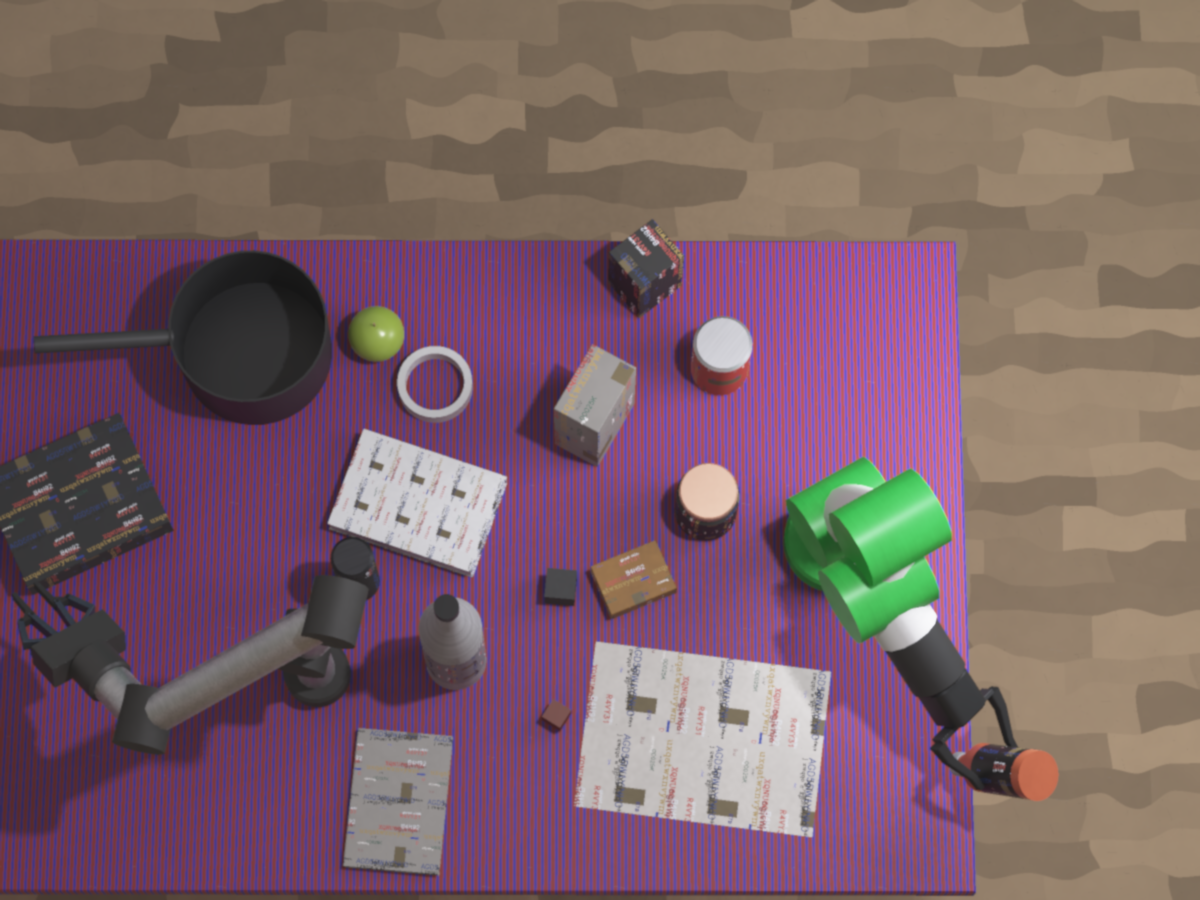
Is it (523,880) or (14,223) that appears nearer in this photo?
(523,880)

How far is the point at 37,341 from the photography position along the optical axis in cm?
396.4

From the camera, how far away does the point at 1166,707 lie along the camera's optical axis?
480.7cm

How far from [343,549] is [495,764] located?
33.2 cm

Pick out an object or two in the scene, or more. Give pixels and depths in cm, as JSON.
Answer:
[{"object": "box", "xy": [594, 405], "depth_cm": 393.0}]

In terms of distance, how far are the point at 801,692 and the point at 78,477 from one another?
94.8cm

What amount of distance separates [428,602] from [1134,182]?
1587 mm

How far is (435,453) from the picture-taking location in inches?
159.39

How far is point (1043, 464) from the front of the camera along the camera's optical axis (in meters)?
4.91

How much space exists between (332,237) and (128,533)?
1108 mm

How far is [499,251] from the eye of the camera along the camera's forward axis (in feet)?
13.62

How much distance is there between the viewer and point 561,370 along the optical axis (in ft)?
13.48

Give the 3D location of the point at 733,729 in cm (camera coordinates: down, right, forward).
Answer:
(34.9, 16.7, 398.3)

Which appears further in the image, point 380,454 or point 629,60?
point 629,60

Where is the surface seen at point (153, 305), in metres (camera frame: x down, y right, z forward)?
(-0.187, -0.578, 4.130)

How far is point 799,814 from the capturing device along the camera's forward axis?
395.4 centimetres

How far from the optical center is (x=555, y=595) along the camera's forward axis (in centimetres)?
399.0
